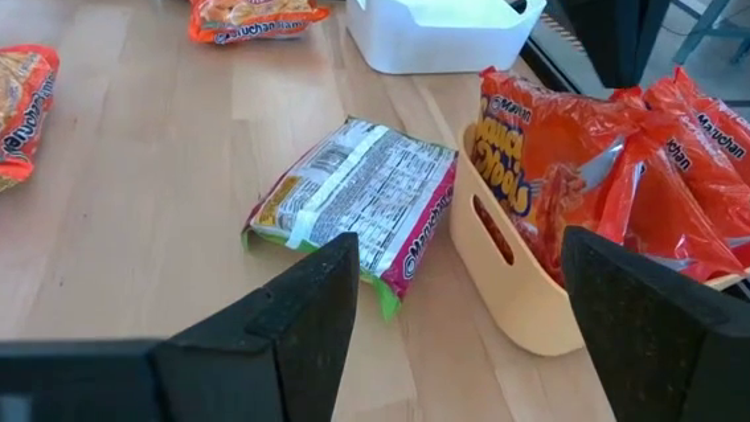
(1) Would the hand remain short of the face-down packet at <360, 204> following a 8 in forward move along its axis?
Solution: No
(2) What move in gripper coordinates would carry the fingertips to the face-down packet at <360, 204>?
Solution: Left by 42 mm, down by 49 mm, forward by 147 mm
